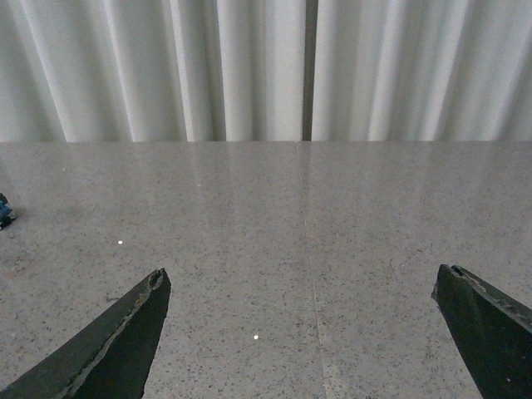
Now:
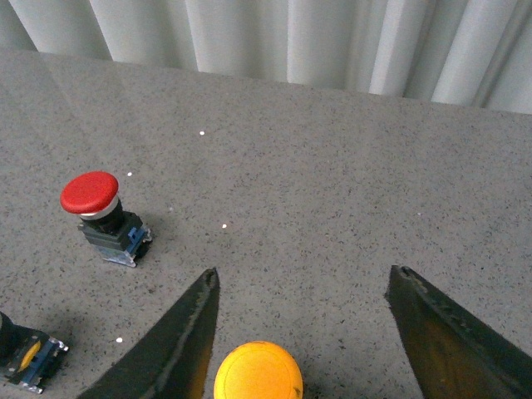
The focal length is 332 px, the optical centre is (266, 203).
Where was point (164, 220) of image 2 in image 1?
[27, 209]
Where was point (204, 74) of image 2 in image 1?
[70, 142]
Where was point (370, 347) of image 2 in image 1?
[151, 234]
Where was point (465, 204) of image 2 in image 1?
[226, 178]
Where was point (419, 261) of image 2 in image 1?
[190, 202]
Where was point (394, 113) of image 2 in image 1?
[198, 148]
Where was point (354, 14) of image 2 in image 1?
[167, 97]
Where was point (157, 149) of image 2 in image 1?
[27, 179]
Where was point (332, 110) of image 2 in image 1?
[158, 150]
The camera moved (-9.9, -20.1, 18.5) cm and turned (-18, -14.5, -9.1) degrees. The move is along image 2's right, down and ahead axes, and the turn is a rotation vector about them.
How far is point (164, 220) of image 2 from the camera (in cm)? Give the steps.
Match in image 1: (27, 209)
Lens distortion: small
Corrected for the turn = (27, 209) rotated by (18, 14.5, 9.1) degrees = (137, 79)
Parallax in y = 79 - 220 = -141 px
Pixels from centre = 79 - 203 = -124 px
Depth = (focal length * move down - pixels from centre * move ahead) / parallax = (332 * (-20.1) - (-124) * 18.5) / (-141) = (-6673.2 - (-2294)) / (-141) = -4379.2 / (-141) = 31.1 cm
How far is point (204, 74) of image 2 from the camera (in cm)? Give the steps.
Match in image 1: (70, 142)
Lens distortion: small
Corrected for the turn = (70, 142) rotated by (18, 14.5, 9.1) degrees = (174, 12)
Parallax in y = 12 - 74 = -62 px
Pixels from centre = 12 - 203 = -191 px
Depth = (focal length * move down - pixels from centre * move ahead) / parallax = (332 * (-20.1) - (-191) * 18.5) / (-62) = (-6673.2 - (-3533.5)) / (-62) = -3139.7 / (-62) = 50.6 cm
